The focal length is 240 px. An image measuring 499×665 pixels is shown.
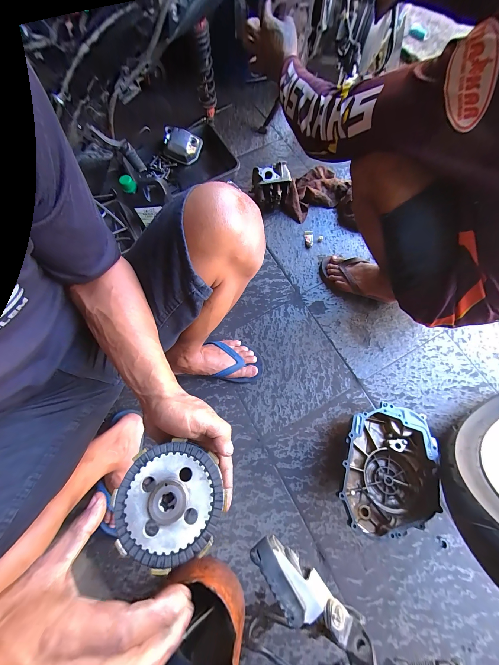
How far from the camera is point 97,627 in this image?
16.4 centimetres

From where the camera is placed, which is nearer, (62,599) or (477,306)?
(62,599)

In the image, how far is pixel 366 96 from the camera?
317 mm

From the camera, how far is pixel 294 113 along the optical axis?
41.6cm

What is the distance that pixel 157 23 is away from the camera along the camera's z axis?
1.793ft

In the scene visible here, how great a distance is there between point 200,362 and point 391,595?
2.129ft

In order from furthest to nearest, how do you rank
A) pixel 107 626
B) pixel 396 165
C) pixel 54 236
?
pixel 396 165 > pixel 54 236 > pixel 107 626

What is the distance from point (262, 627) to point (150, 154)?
1.363m

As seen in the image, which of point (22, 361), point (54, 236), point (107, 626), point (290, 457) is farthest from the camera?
point (290, 457)

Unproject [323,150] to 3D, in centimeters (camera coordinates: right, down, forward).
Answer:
(11.7, -28.8, 37.7)

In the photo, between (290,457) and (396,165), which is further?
(290,457)

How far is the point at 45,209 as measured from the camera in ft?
0.656

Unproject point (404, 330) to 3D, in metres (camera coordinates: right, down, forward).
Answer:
(0.441, -0.007, 0.678)

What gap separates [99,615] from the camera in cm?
16.9

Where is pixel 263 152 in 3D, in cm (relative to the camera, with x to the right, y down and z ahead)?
(5.2, -68.6, 90.6)

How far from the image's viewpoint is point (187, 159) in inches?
33.22

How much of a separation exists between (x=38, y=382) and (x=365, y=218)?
1.952 feet

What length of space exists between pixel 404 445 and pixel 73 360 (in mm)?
686

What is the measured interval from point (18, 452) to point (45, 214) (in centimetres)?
33.4

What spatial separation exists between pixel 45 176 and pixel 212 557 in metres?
0.712

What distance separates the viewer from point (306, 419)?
2.022 feet

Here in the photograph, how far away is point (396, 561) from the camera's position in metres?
0.525

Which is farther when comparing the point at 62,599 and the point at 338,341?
the point at 338,341
